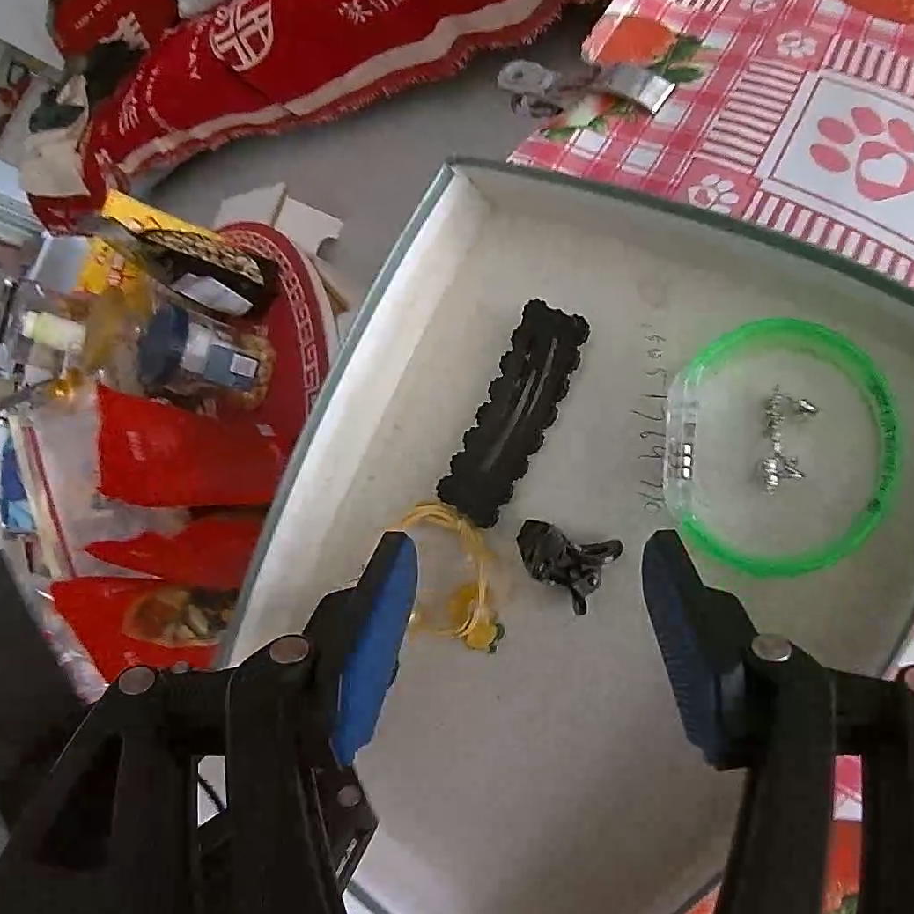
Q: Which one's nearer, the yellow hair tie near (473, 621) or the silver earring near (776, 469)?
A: silver earring
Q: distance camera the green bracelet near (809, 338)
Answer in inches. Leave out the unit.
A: 5.8
